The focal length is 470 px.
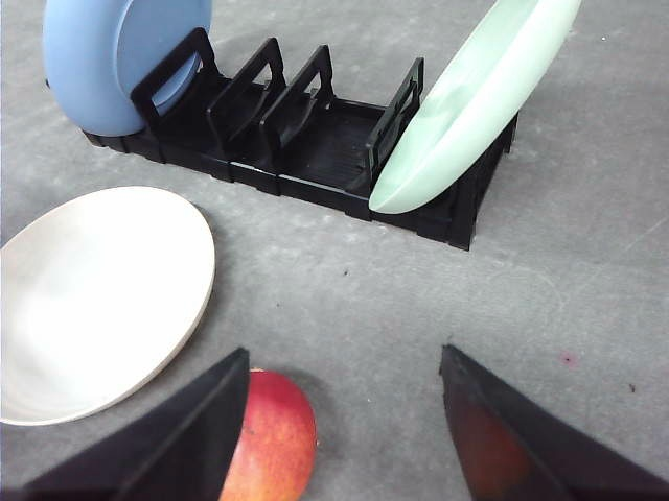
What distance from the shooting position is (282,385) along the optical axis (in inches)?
10.15

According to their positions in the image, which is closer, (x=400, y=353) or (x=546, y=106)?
(x=400, y=353)

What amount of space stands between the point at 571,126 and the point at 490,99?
0.223 metres

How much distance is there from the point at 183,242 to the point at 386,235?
0.556 ft

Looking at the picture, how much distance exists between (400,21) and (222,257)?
1.153 feet

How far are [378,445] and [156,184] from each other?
1.028ft

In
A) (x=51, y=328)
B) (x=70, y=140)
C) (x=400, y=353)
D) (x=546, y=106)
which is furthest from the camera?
(x=70, y=140)

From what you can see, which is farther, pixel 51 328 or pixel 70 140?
pixel 70 140

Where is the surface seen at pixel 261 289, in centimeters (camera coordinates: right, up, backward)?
(-6.2, -3.1, -35.9)

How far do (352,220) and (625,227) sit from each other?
0.200 metres

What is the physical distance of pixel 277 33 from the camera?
568 millimetres

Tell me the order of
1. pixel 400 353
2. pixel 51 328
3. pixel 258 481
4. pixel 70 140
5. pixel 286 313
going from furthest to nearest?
pixel 70 140, pixel 51 328, pixel 286 313, pixel 400 353, pixel 258 481

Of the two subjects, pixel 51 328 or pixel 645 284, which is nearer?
pixel 645 284

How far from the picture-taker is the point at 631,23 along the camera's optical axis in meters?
0.479

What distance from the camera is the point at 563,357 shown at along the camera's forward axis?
0.968 ft

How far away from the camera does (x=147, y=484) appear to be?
0.072 metres

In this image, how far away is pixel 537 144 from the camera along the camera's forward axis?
0.402 meters

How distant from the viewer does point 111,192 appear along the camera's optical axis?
1.339 feet

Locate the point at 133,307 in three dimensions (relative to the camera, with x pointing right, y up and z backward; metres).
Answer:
(-0.163, -0.045, -0.369)

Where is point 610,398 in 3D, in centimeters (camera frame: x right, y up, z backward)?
(15.6, -8.7, -27.7)

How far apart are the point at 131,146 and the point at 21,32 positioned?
389 millimetres

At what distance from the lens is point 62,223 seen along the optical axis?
415mm

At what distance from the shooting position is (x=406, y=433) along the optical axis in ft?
0.932
